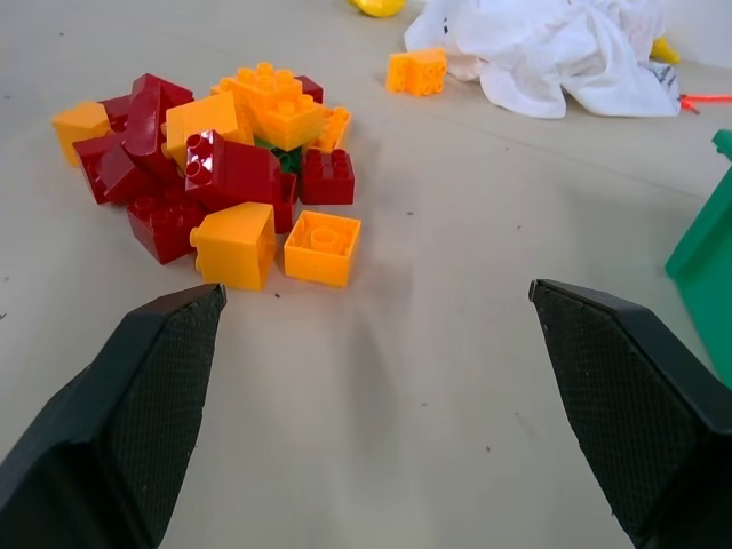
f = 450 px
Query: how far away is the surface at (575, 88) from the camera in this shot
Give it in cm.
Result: 41.4 cm
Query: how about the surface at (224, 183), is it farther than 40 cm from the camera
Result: No
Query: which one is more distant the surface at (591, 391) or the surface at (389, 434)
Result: The surface at (389, 434)
